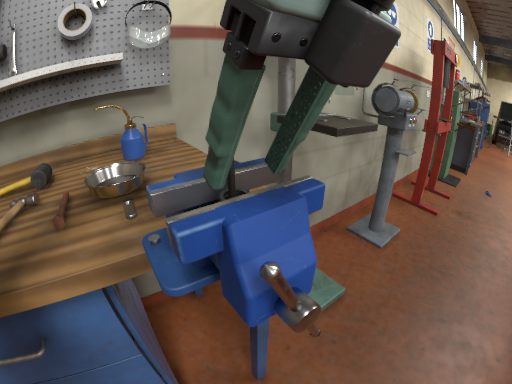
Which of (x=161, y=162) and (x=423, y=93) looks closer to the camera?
(x=161, y=162)

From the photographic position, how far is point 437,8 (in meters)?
1.999

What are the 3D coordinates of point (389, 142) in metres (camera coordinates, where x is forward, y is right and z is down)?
(1.499, 0.916, -0.340)

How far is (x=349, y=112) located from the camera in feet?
5.229

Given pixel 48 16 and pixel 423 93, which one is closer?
pixel 48 16

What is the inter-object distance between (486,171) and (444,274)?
392.4cm

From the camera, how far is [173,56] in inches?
33.00

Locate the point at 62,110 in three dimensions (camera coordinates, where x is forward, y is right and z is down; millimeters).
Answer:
(664, -699, -295)

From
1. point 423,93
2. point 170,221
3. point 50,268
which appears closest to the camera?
point 170,221

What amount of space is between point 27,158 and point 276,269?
3.253 feet

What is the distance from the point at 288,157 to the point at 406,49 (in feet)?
8.508

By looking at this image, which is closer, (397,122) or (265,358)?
(265,358)

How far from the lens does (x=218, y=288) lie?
4.446 ft

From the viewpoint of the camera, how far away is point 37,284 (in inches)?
9.03

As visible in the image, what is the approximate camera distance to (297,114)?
166 mm

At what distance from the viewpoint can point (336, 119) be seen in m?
0.893

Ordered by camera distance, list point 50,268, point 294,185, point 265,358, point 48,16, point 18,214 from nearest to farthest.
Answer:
point 294,185, point 50,268, point 18,214, point 48,16, point 265,358

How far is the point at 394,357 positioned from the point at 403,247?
970 millimetres

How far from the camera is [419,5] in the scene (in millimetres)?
1782

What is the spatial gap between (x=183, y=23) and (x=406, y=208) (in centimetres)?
242.3

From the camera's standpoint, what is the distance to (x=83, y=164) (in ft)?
2.278

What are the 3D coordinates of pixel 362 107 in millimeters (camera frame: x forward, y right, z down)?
(1649, 795, -631)

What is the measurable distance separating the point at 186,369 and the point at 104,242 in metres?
0.902
